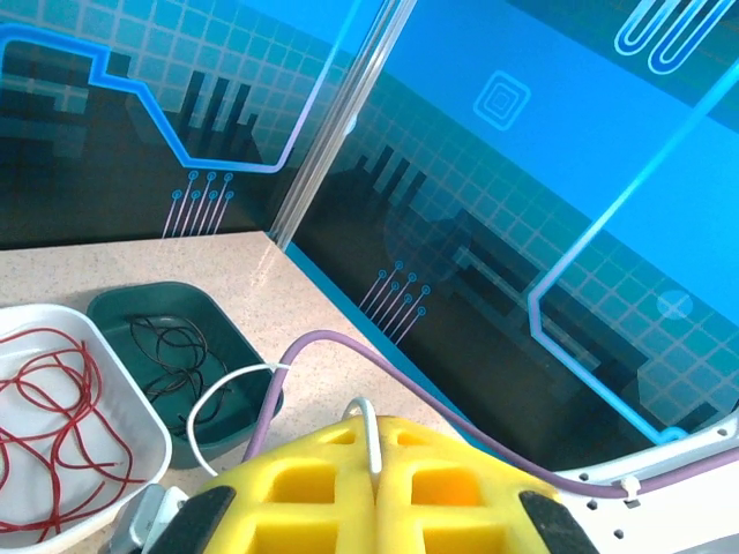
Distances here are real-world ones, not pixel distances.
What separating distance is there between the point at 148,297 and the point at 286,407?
24.1cm

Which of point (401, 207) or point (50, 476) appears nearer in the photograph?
point (50, 476)

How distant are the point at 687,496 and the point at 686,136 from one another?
53.1 centimetres

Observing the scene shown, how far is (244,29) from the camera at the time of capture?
2.102 feet

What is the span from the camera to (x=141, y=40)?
1.820 ft

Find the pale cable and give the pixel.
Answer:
(367,418)

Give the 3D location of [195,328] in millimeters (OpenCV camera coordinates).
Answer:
(-227, 68, 585)

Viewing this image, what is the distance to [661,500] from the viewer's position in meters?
0.26

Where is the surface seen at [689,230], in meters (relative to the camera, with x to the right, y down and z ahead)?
(0.445, -0.064, 0.618)

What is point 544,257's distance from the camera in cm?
73.3

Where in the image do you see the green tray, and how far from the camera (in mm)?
[116,302], 559 mm

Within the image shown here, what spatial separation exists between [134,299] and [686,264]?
75.4cm

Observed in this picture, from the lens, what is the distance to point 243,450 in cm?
54.7

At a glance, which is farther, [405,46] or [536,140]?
[405,46]

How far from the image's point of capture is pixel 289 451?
0.07m

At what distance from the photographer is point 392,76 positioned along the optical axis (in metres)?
0.84

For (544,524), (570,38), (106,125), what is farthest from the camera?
(570,38)

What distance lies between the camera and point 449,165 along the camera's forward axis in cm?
79.9

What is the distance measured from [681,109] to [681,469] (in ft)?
1.75
